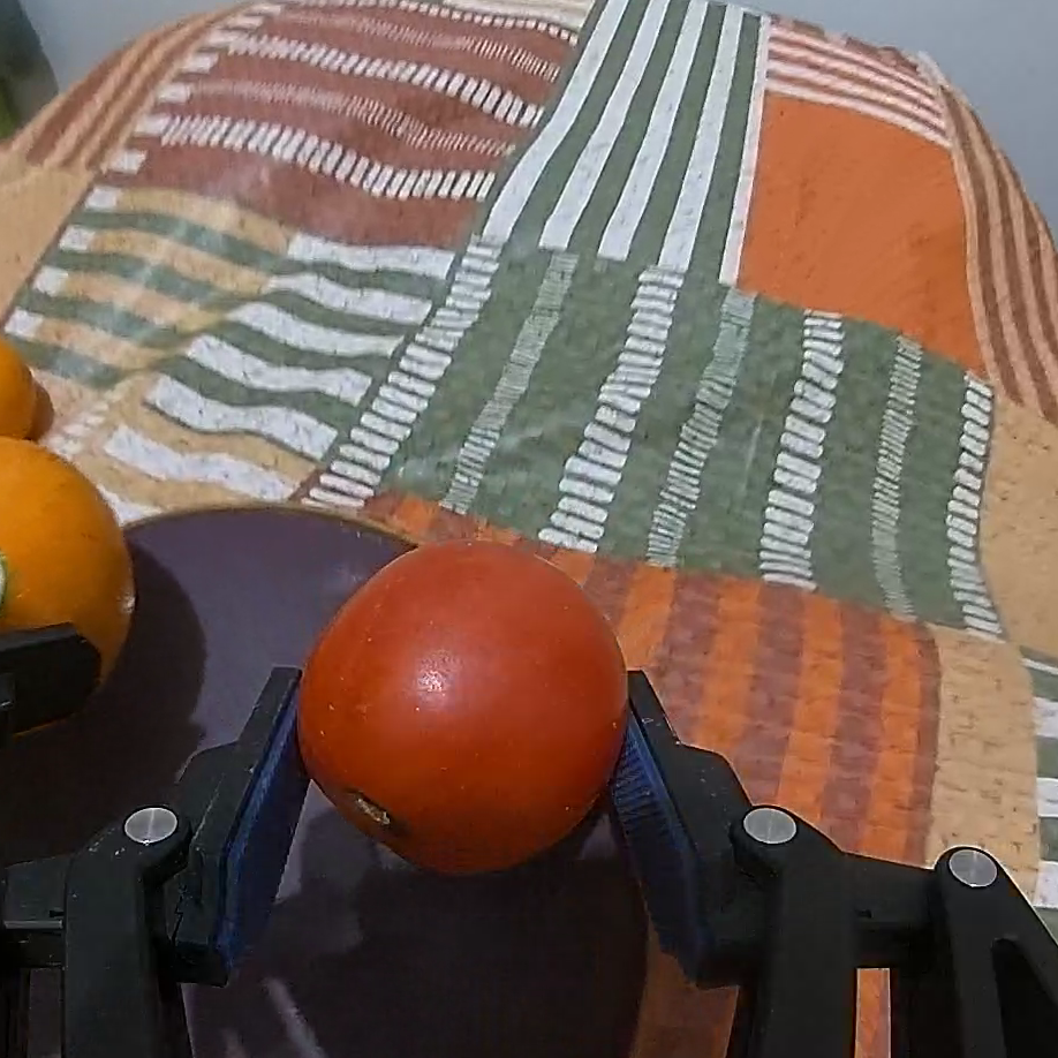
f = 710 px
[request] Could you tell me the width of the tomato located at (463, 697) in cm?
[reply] around 4.4 cm
